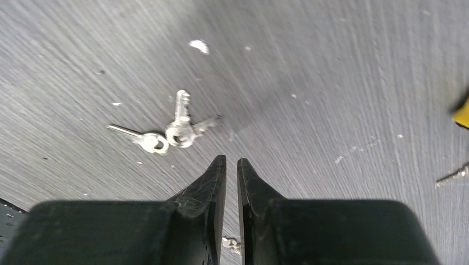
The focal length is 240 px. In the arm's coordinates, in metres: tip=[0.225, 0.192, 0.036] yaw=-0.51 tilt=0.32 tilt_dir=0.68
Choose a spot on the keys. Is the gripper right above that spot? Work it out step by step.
Keys: pixel (178, 130)
Spot straight below the gripper: (227, 136)
Gap right in the picture ≈ -0.034 m
Gap up in the picture ≈ 0.009 m
Picture right, in the arm's axes = (cos(yaw), sin(yaw)) = (cos(-0.51), sin(-0.51)) = (0.873, -0.488)
Picture up, in the arm's axes = (-sin(yaw), cos(yaw)) = (0.488, 0.873)
Move = gap right · picture right + gap up · picture up = -0.034 · (0.873, -0.488) + 0.009 · (0.488, 0.873) = (-0.025, 0.024) m
New position = tip + move = (0.225, 0.192) + (-0.025, 0.024) = (0.200, 0.216) m
Length of the move = √((-0.025)² + 0.024²) = 0.035 m
Lined up (within 0.02 m)? 0.035 ≥ 0.02, so no
